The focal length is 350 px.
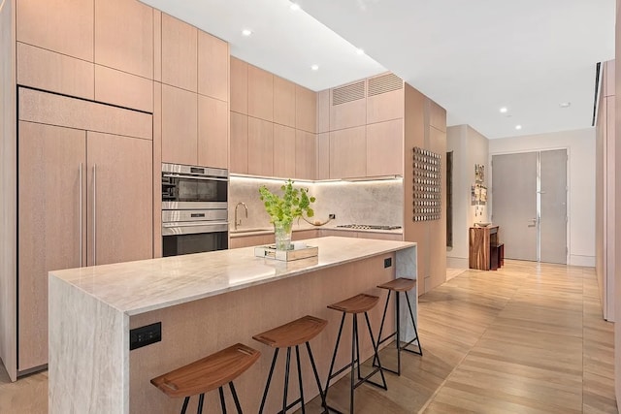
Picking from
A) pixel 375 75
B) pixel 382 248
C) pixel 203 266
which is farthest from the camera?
pixel 375 75

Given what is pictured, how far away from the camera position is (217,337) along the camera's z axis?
5.80 feet

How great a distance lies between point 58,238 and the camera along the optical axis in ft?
8.79

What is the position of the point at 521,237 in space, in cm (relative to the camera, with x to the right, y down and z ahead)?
(484, 69, 796)

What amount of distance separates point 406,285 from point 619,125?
68.7 inches

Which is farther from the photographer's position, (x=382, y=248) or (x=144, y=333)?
(x=382, y=248)

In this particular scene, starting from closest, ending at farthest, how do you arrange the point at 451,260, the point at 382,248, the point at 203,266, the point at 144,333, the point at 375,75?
the point at 144,333 < the point at 203,266 < the point at 382,248 < the point at 375,75 < the point at 451,260

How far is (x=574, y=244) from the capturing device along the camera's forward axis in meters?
7.29

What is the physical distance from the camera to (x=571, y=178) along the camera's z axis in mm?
7324

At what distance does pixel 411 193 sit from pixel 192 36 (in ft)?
10.8

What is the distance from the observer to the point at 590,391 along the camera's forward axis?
98.5 inches

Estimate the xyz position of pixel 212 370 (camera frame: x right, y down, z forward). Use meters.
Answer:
(-0.40, 0.66, 1.39)

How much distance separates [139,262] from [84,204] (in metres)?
1.06

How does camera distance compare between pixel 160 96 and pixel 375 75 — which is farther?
pixel 375 75

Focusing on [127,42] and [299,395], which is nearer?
[299,395]

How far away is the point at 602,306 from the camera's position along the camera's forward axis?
445 centimetres

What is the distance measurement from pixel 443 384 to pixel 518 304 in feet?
8.71

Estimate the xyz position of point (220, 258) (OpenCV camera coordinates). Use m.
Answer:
(-0.59, 0.34, 2.30)

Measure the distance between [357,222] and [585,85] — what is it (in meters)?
3.56

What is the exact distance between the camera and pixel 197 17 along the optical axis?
3.41 m

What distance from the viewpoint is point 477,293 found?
5129 millimetres

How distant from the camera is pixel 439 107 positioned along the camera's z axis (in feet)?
18.4

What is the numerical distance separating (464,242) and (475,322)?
10.9 ft
